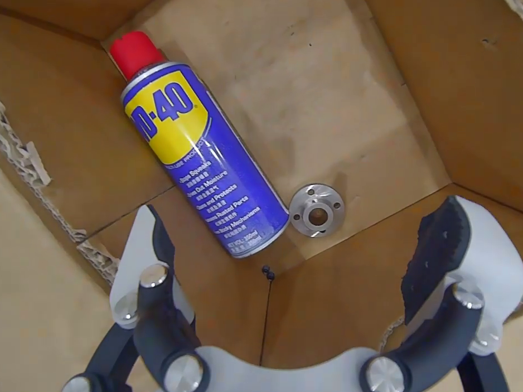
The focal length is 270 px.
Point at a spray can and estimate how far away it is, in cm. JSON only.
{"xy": [170, 106], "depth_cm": 18.5}
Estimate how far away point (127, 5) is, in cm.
20.3
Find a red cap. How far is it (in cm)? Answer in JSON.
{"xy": [133, 51], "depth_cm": 18.8}
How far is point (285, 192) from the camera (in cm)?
26.8
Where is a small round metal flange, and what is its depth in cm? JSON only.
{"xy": [316, 208], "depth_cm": 26.5}
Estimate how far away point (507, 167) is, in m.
0.17
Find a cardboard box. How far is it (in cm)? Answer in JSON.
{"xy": [353, 43], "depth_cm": 22.8}
